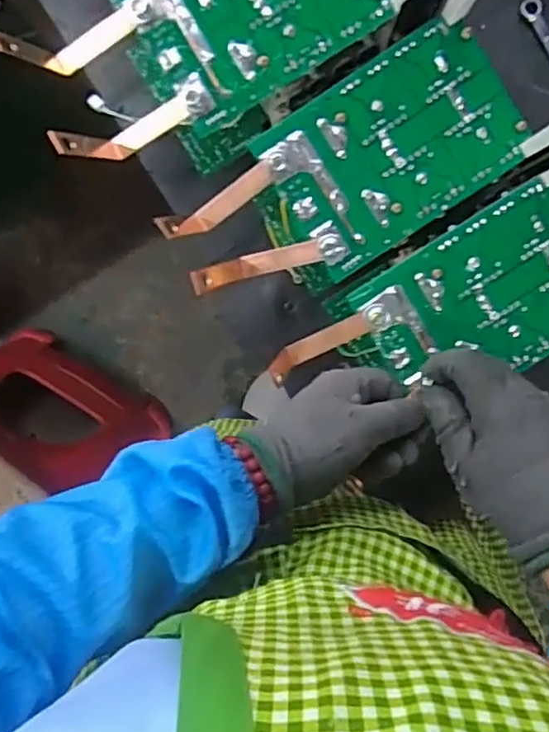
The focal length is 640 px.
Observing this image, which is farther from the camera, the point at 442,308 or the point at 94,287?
the point at 94,287

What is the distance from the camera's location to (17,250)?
1278mm

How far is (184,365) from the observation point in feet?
4.336

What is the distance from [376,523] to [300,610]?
17.5 centimetres

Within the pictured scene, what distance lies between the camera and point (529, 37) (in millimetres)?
545

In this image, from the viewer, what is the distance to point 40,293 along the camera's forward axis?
1320 mm

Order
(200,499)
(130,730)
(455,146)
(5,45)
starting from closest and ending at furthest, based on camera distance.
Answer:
(130,730), (200,499), (5,45), (455,146)

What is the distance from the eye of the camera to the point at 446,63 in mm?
423

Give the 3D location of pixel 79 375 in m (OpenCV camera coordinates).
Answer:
(-0.368, 0.018, 1.219)

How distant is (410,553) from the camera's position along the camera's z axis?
0.435m

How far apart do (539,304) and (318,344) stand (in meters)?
0.157

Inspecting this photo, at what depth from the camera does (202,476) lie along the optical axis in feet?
1.131

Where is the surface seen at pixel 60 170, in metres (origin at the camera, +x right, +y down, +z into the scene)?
(-0.406, -0.373, 1.225)

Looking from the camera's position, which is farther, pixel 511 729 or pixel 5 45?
pixel 5 45

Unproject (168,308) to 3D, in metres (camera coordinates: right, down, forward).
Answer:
(-0.209, -0.113, 1.270)

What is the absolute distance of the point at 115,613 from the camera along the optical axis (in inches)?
12.72

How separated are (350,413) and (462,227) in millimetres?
154

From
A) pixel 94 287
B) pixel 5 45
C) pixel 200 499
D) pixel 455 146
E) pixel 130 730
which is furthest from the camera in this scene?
pixel 94 287

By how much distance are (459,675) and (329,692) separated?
49mm

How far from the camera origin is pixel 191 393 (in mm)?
1340

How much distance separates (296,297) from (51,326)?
0.840 metres

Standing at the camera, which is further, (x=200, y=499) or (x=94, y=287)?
(x=94, y=287)

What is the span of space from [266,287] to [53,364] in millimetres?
748
